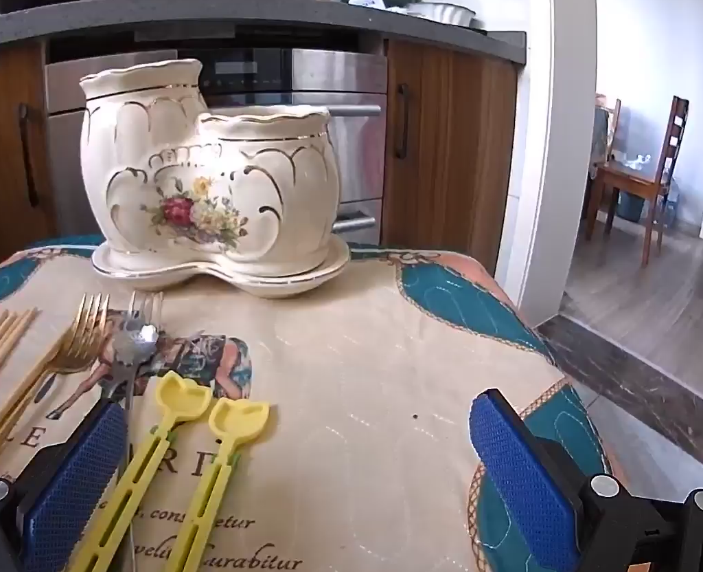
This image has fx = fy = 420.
How far from the surface at <409, 566> is the surface at <641, 144> in cm?
Roughly 366.4 centimetres.

I need to know which is nearer the camera, the surface at <659, 336> or the surface at <401, 180>.
The surface at <401, 180>.

Which is further off, the surface at <268, 545> or the surface at <138, 159>?
The surface at <138, 159>.

From the camera, how far is the surface at <409, 566> in cm?
Roughly 11.3 centimetres.

The surface at <641, 144> or the surface at <158, 47>: which one is nearer the camera?
The surface at <158, 47>.

In three-dimensional space, how far apart are the surface at <138, 159> and the surface at <158, 47> in cm?
Roughly 55.0 centimetres.

